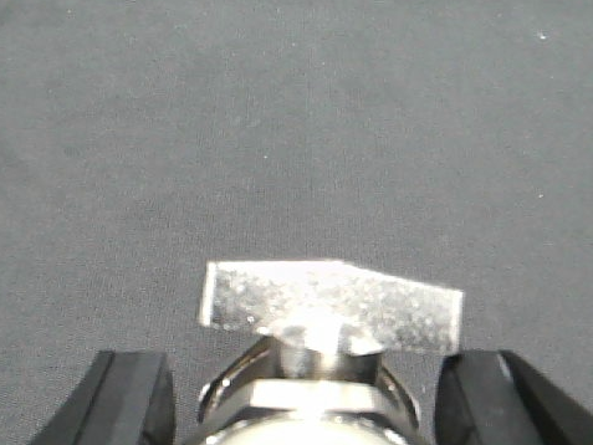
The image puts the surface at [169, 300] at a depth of 43.0 cm.
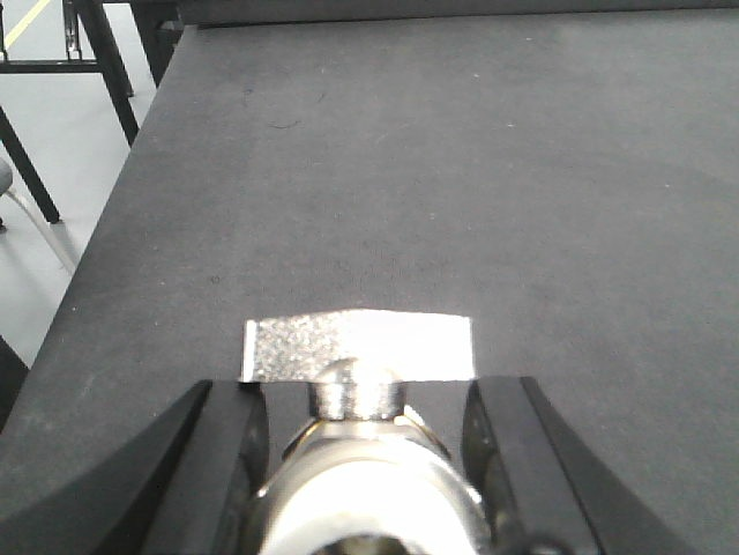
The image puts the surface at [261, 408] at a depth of 11.1 cm.
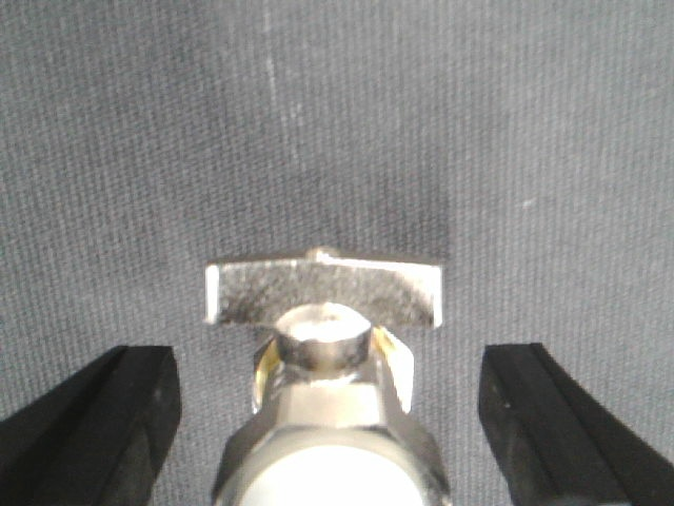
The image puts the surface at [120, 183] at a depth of 15.8 cm.
